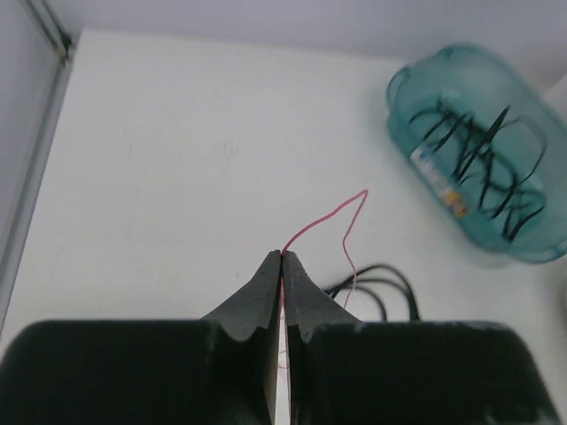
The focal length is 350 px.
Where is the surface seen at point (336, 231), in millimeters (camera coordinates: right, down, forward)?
(79, 21, 541)

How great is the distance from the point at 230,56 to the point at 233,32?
0.041 metres

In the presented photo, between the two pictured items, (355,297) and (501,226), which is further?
(501,226)

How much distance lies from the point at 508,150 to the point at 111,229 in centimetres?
68.5

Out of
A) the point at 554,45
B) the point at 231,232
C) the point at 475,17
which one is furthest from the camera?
the point at 554,45

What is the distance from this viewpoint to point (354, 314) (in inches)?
19.76

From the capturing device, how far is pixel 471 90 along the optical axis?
2.108ft

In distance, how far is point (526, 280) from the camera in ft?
1.817

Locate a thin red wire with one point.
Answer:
(323, 219)

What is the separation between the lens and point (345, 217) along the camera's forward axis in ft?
1.809

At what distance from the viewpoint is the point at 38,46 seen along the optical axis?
1.927 feet

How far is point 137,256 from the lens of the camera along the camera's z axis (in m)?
0.491

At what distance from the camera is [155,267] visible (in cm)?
48.9

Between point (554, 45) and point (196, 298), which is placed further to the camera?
point (554, 45)

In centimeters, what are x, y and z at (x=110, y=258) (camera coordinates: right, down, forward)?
(-24.6, 5.6, 48.5)

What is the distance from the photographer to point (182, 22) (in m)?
0.606

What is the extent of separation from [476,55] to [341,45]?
0.239m

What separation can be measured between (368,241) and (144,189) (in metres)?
0.352
